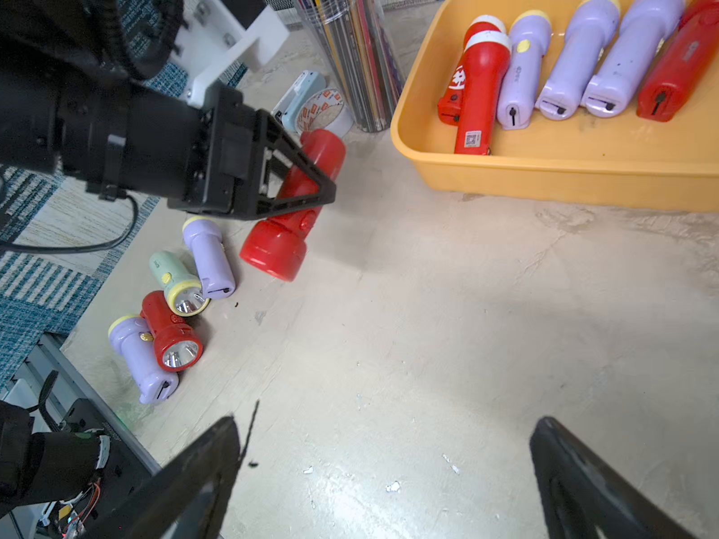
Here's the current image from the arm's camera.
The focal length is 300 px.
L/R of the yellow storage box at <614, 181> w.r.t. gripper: right
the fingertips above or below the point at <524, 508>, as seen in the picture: above
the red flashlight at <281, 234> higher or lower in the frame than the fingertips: higher
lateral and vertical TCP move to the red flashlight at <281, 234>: left 83 mm, up 5 mm
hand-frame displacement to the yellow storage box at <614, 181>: right 170 mm, up 40 mm, forward 170 mm
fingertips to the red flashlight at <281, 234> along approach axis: 157 mm
